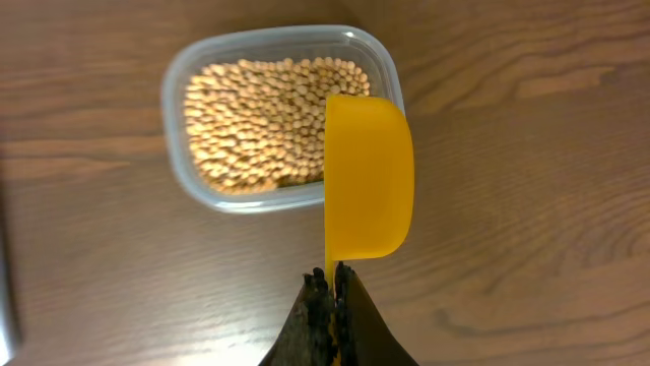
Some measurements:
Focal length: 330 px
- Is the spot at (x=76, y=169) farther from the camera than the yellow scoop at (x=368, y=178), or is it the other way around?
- The spot at (x=76, y=169).
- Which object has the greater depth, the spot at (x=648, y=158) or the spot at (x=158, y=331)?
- The spot at (x=648, y=158).
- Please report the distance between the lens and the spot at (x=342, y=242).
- About 93 mm.
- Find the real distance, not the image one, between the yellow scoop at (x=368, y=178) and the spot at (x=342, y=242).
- About 20 mm.
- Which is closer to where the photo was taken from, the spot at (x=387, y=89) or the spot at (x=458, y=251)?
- The spot at (x=387, y=89).
